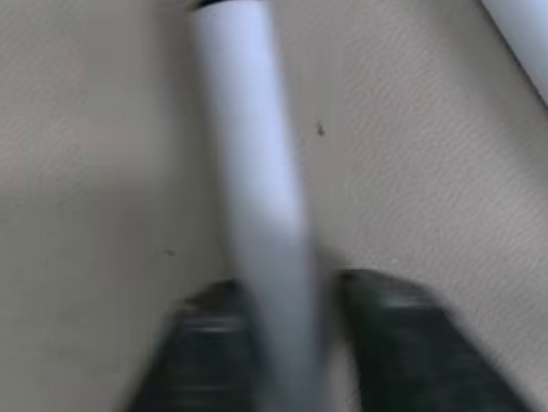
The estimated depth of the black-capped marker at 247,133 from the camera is 10.3 centimetres.
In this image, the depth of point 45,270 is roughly 11.0 centimetres.
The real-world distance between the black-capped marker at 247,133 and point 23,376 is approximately 4.8 centimetres.
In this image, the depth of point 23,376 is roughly 11.1 centimetres.
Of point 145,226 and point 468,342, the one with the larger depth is point 145,226.
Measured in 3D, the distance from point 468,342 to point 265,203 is 3.1 centimetres.
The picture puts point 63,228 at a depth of 10.9 centimetres.
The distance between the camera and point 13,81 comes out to 11.0 centimetres.
